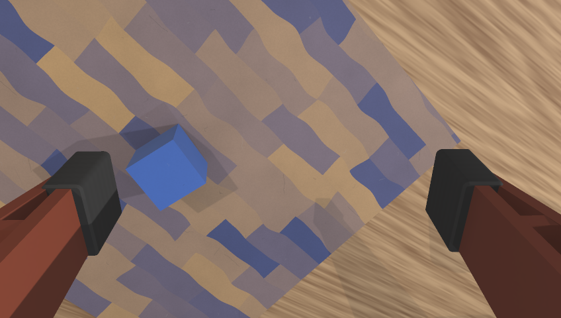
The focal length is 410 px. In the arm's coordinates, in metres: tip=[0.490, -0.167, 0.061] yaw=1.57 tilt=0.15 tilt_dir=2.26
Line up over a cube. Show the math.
Cube: pixel (168, 167)
Where the gripper would land: (243, 78)
Error right in the picture ≈ -0.043 m
Error up in the picture ≈ -0.041 m
Picture right, in the arm's axes = (cos(yaw), sin(yaw)) = (cos(1.57), sin(1.57)) = (0.001, 1.000)
Picture up, in the arm's axes = (-sin(yaw), cos(yaw)) = (-1.000, 0.001)
Move = error right × picture right + error up × picture up = -0.043 × (0.001, 1.000) + (-0.041) × (-1.000, 0.001) = (0.041, -0.043) m
Target = tip + move = (0.490, -0.167) + (0.041, -0.043) = (0.531, -0.210) m
Length of the move = √(0.041² + (-0.043)²) = 0.059 m
Lined up to begin with (within 0.02 m)? 0.059 ≥ 0.02, so no
